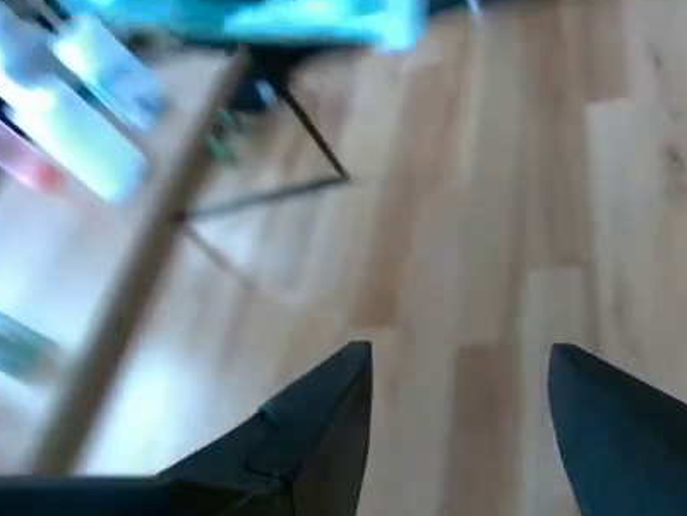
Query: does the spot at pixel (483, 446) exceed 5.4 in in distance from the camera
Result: yes
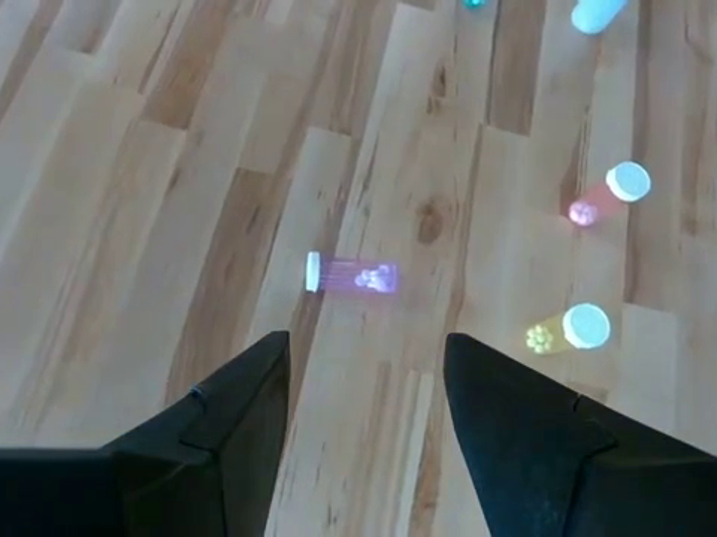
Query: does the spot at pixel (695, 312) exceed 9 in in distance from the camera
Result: yes
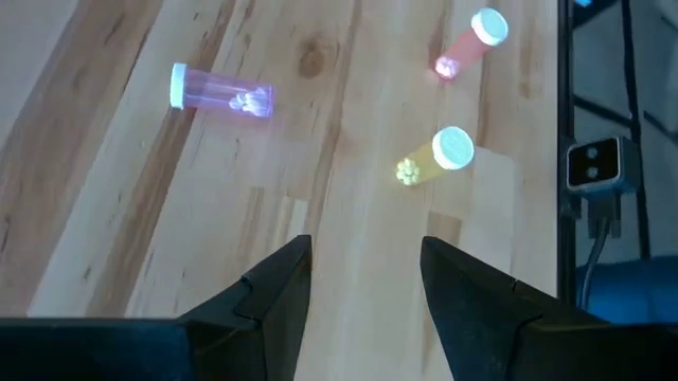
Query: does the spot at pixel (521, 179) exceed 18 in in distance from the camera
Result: no
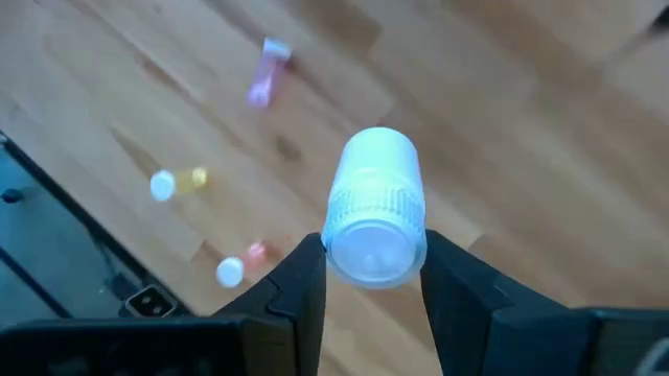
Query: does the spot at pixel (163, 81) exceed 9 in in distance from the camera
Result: yes
